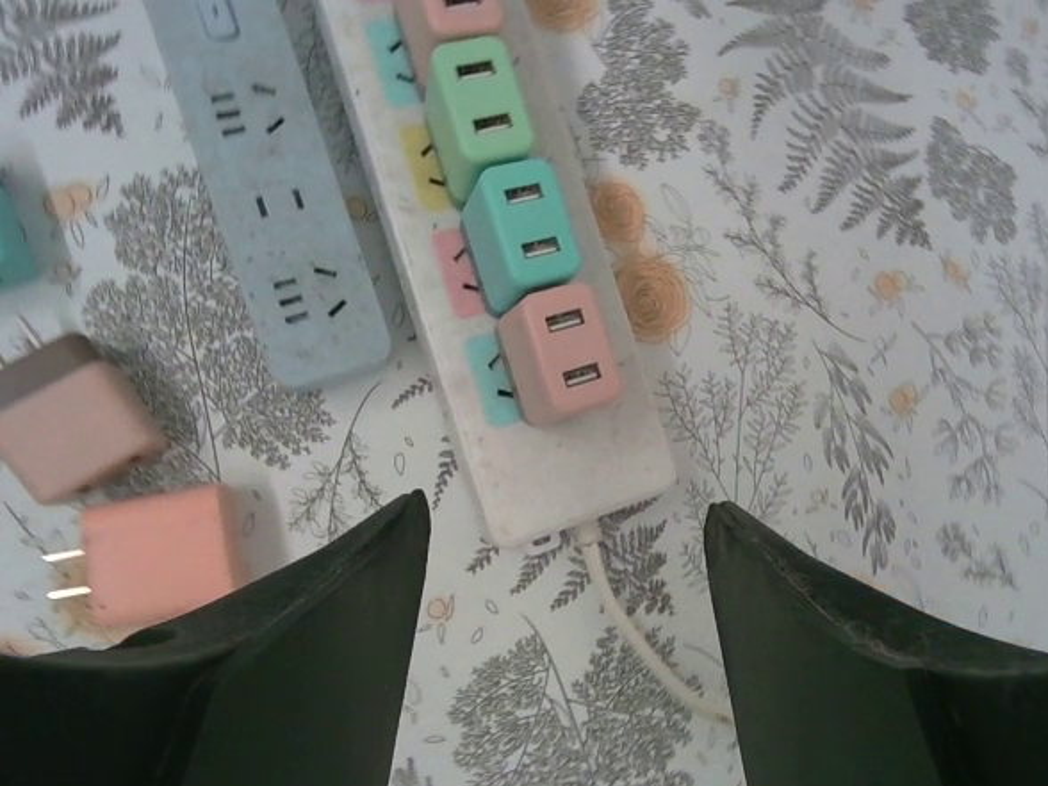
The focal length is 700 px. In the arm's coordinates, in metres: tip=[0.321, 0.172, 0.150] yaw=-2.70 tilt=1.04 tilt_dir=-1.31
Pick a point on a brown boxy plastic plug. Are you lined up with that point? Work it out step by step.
Brown boxy plastic plug: pixel (77, 426)
Going straight down, the gripper lands at: (480, 519)
Gap right in the picture: about -0.132 m
Gap up in the picture: about 0.029 m
Picture right, in the arm's axes = (cos(yaw), sin(yaw)) = (cos(-2.70), sin(-2.70)) = (-0.904, -0.427)
Picture up, in the arm's axes = (-sin(yaw), cos(yaw)) = (0.427, -0.904)
Move = gap right * picture right + gap up * picture up = -0.132 * (-0.904, -0.427) + 0.029 * (0.427, -0.904) = (0.132, 0.030) m
New position = tip + move = (0.321, 0.172) + (0.132, 0.030) = (0.453, 0.202) m
Length of the move = sqrt(0.132^2 + 0.030^2) = 0.135 m
Lined up (within 0.02 m)? 0.135 >= 0.02, so no
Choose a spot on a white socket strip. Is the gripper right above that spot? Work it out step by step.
White socket strip: pixel (540, 480)
Going straight down, the gripper lands at: (480, 519)
Gap right in the picture: about 0.022 m
Gap up in the picture: about 0.015 m
Picture right, in the arm's axes = (cos(yaw), sin(yaw)) = (cos(-2.70), sin(-2.70)) = (-0.904, -0.427)
Picture up, in the arm's axes = (-sin(yaw), cos(yaw)) = (0.427, -0.904)
Move = gap right * picture right + gap up * picture up = 0.022 * (-0.904, -0.427) + 0.015 * (0.427, -0.904) = (-0.013, -0.023) m
New position = tip + move = (0.321, 0.172) + (-0.013, -0.023) = (0.308, 0.149) m
Length of the move = sqrt((-0.013)^2 + (-0.023)^2) = 0.026 m
Lined up (within 0.02 m)? 0.026 >= 0.02, so no
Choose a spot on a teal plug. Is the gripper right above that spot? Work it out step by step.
Teal plug: pixel (517, 218)
Going straight down, the gripper lands at: (480, 519)
Gap right in the picture: about 0.001 m
Gap up in the picture: about 0.094 m
Picture right, in the arm's axes = (cos(yaw), sin(yaw)) = (cos(-2.70), sin(-2.70)) = (-0.904, -0.427)
Picture up, in the arm's axes = (-sin(yaw), cos(yaw)) = (0.427, -0.904)
Move = gap right * picture right + gap up * picture up = 0.001 * (-0.904, -0.427) + 0.094 * (0.427, -0.904) = (0.039, -0.085) m
New position = tip + move = (0.321, 0.172) + (0.039, -0.085) = (0.360, 0.087) m
Length of the move = sqrt(0.039^2 + (-0.085)^2) = 0.094 m
Lined up (within 0.02 m)? 0.094 >= 0.02, so no
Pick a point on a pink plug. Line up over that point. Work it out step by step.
Pink plug: pixel (161, 553)
Going straight down, the gripper lands at: (480, 519)
Gap right in the picture: about -0.105 m
Gap up in the picture: about -0.011 m
Picture right, in the arm's axes = (cos(yaw), sin(yaw)) = (cos(-2.70), sin(-2.70)) = (-0.904, -0.427)
Picture up, in the arm's axes = (-sin(yaw), cos(yaw)) = (0.427, -0.904)
Move = gap right * picture right + gap up * picture up = -0.105 * (-0.904, -0.427) + (-0.011) * (0.427, -0.904) = (0.090, 0.055) m
New position = tip + move = (0.321, 0.172) + (0.090, 0.055) = (0.411, 0.227) m
Length of the move = sqrt(0.090^2 + 0.055^2) = 0.105 m
Lined up before the move (within 0.02 m)? 0.105 >= 0.02, so no
